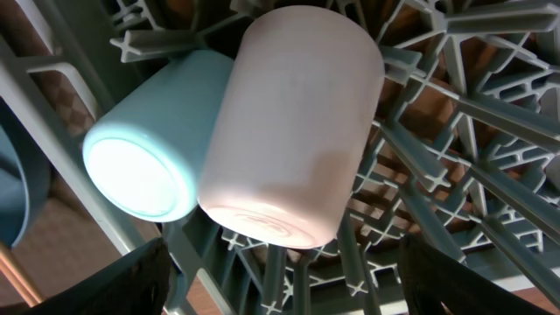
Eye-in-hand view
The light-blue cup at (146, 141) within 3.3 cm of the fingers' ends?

no

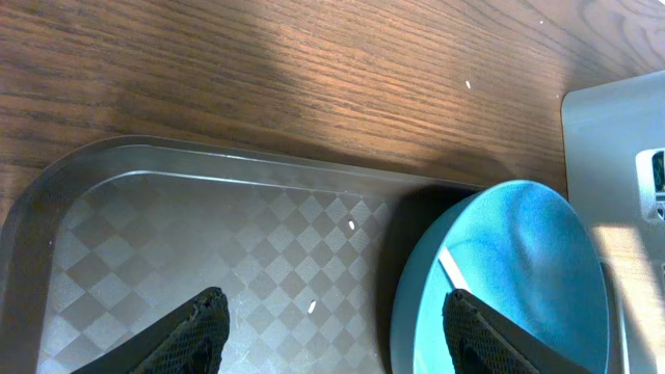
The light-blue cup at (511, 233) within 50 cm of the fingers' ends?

yes

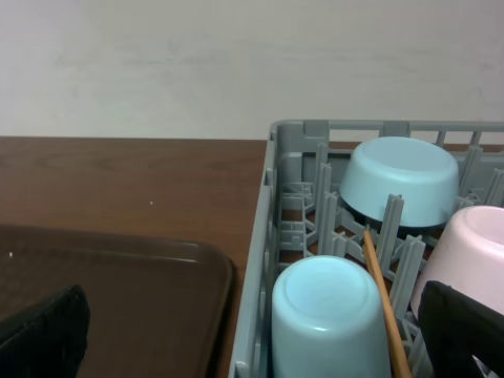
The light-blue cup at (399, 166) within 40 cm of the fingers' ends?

yes

